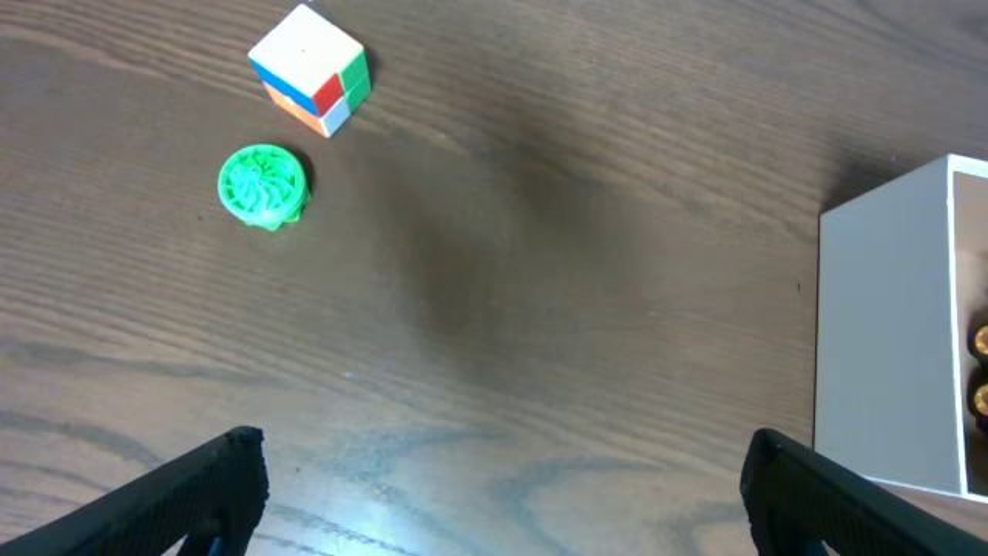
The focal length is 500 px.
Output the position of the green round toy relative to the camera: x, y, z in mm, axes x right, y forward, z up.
-146, 310, 57

